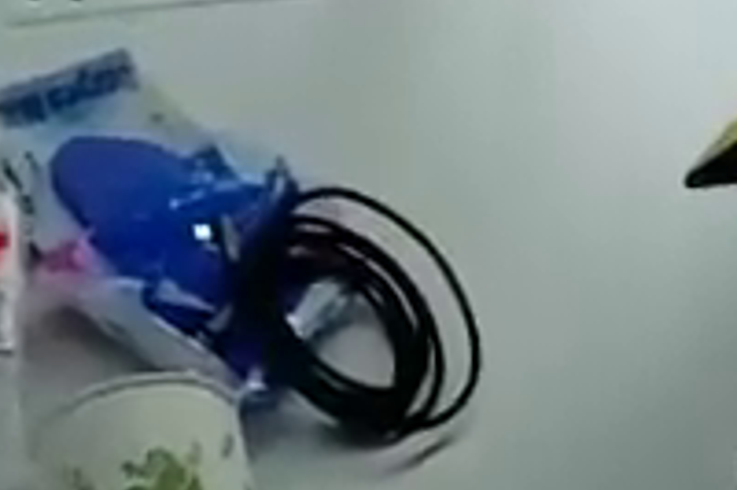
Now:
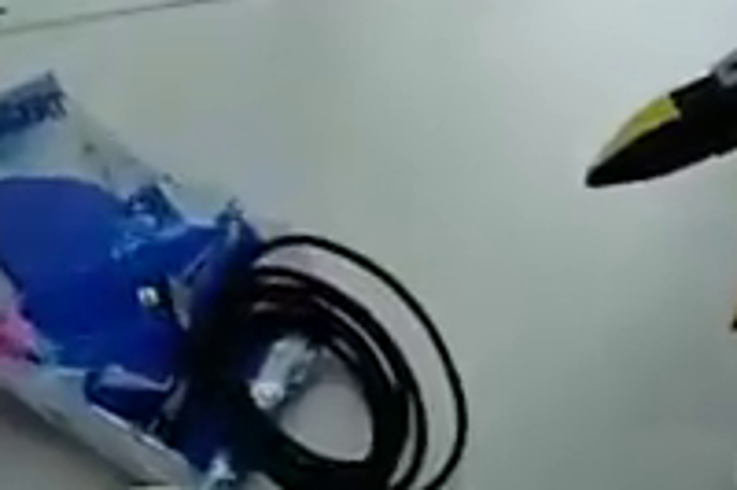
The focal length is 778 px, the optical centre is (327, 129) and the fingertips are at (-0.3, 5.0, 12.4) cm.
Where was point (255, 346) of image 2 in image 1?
[294, 286]
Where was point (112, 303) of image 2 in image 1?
[169, 242]
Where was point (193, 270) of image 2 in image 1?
[243, 218]
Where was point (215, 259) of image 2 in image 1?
[263, 209]
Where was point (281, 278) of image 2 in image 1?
[317, 226]
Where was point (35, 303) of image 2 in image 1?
[100, 238]
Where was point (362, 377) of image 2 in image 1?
[388, 320]
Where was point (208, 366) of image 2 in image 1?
[251, 297]
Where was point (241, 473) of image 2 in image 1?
[275, 387]
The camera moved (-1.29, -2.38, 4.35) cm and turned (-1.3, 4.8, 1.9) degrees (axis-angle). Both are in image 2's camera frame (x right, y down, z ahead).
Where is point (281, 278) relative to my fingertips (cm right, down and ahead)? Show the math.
Same point in image 1: (317, 226)
Lens distortion: small
Corrected for the turn = (317, 226) rotated by (1.3, -4.8, -1.9) degrees = (255, 210)
Parallax in y = 210 − 278 = -68 px
Pixels from centre = 210 − 129 = 81 px
Depth = (focal length × move down − pixels from centre × move ahead) ÷ parallax = (778 × (-2.38) − 81 × 4.35) ÷ (-68) = (-1851.64 − 352.35) ÷ (-68) = -2203.99 ÷ (-68) = 32.4 cm
Right of the camera = (x − centre x) × depth ÷ focal length = (281 − 327) × 32.4 ÷ 778 = -1.9 cm
Down from the camera = (y − centre y) × depth ÷ focal length = (278 − 129) × 32.4 ÷ 778 = 6.2 cm
From the fingertips = (right, down, depth) − fingertips = (-1.9, 6.2, 32.4) − (-0.3, 5.0, 12.4) = (-1.6, 1.2, 20.0) cm
Would closing now pinch that exact spot? no
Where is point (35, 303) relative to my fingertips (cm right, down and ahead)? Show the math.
Same point in image 1: (100, 238)
Lens distortion: too large to triangulate
Depth ≈ 28.1 cm
Right of the camera ≈ -11.3 cm
Down from the camera ≈ 6.8 cm
From the fingertips = (right, down, depth) − fingertips = (-11.3, 6.8, 28.1) − (-0.3, 5.0, 12.4) = (-11.0, 1.8, 15.7) cm
Would closing now pinch that exact spot? no
